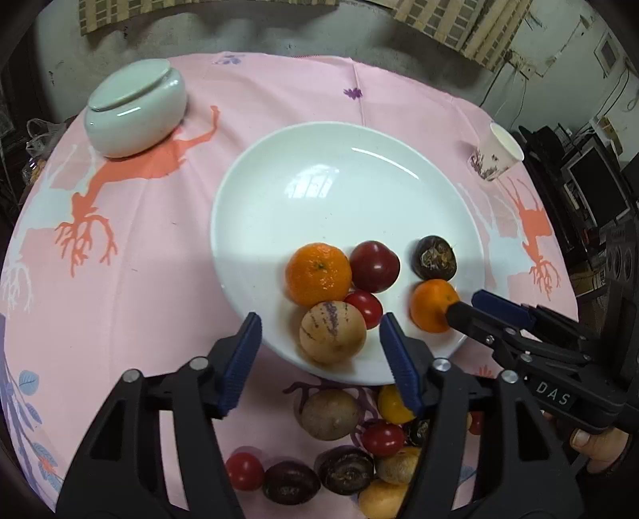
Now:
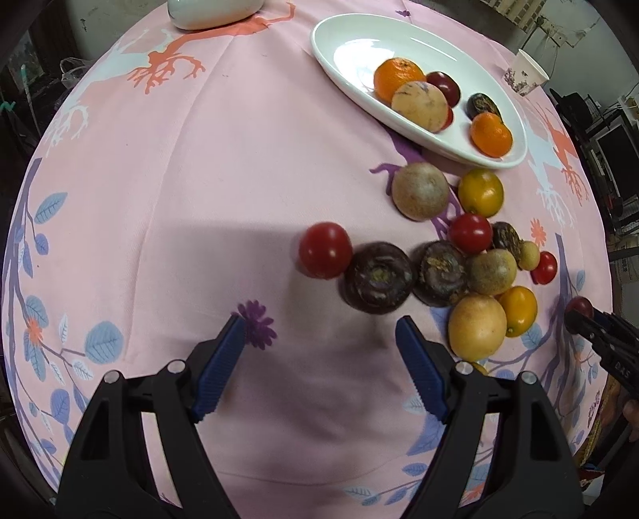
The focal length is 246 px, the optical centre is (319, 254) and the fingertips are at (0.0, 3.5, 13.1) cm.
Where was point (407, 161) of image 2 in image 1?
[322, 382]
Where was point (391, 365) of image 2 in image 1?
out of view
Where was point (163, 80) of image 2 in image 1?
[84, 258]
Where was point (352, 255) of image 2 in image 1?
[265, 474]
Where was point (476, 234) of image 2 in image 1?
[386, 445]
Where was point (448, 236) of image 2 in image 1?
[361, 440]
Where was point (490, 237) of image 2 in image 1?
[403, 440]
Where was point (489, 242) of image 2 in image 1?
[403, 443]
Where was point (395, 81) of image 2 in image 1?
[309, 284]
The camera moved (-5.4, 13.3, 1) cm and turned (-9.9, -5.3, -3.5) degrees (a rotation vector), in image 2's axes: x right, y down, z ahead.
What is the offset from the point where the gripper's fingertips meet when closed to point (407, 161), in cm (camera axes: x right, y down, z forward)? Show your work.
Same point in image 1: (322, 382)
Lens distortion: too large to triangulate
Estimated depth ≈ 16.7 cm
Right of the camera ≈ 6.7 cm
Down from the camera ≈ -7.0 cm
From the fingertips = (right, down, depth) - fingertips = (6.7, -7.0, 16.7) - (0.0, 3.5, 13.1) = (6.7, -10.5, 3.6) cm
Between the fingers? no
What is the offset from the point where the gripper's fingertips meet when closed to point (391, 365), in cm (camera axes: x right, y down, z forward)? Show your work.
Same point in image 1: out of view, so can't triangulate
Estimated depth ≈ 13.6 cm
Right of the camera ≈ 4.4 cm
Down from the camera ≈ 6.9 cm
From the fingertips = (right, down, depth) - fingertips = (4.4, 6.9, 13.6) - (0.0, 3.5, 13.1) = (4.4, 3.4, 0.5) cm
Between the fingers? no
